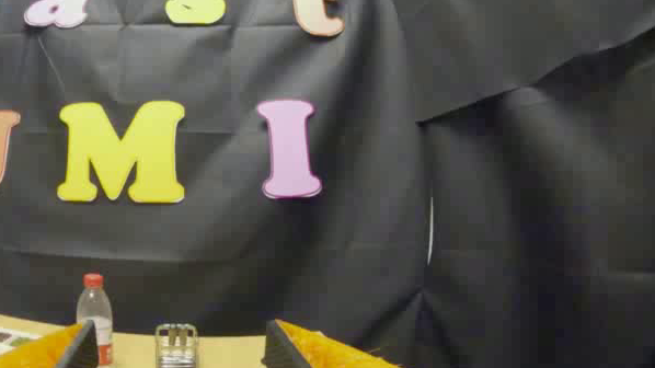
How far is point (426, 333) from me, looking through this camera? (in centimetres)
93.5 cm

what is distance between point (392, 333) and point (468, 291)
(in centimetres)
30.9 cm

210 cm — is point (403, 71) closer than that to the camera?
Yes

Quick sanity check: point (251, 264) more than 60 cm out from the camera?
Yes

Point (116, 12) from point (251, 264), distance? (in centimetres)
95.5 cm

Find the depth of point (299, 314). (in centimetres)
96.6 cm

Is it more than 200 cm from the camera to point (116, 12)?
No

